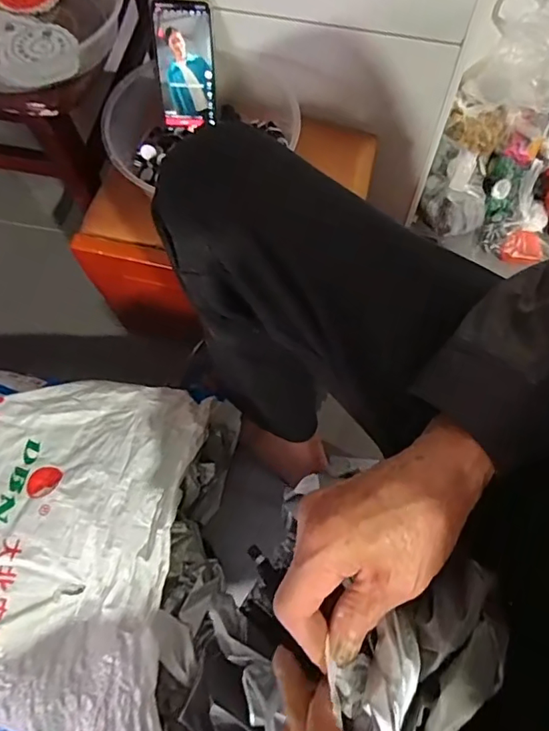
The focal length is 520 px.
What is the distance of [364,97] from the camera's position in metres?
0.715

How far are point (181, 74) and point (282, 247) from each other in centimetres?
42.5

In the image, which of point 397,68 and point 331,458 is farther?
point 331,458

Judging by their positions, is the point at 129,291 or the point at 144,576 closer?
the point at 144,576

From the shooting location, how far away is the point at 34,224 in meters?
1.065

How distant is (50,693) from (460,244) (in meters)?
0.894

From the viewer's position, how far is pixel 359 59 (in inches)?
25.98

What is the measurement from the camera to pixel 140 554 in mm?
591

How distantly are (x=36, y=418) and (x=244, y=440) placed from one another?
0.284 meters

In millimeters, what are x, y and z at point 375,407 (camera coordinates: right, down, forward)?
(77, 30, 383)

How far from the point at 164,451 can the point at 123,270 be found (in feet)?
0.796

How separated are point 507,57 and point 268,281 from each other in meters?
0.810

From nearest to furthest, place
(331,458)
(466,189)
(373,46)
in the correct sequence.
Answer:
(373,46)
(331,458)
(466,189)

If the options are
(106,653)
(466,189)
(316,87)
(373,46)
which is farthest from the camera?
(466,189)

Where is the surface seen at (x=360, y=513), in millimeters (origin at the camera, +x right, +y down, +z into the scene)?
(46, 76, 272)

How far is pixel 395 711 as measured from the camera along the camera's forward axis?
0.896 feet

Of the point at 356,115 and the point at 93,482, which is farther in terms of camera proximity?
the point at 356,115

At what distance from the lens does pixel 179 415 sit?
665mm

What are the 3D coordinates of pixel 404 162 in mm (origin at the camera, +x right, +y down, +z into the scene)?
(219, -340, 830)

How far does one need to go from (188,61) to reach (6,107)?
0.736ft

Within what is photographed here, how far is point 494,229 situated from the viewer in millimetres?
933

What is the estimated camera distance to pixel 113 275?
724mm

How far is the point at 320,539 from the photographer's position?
0.273 meters
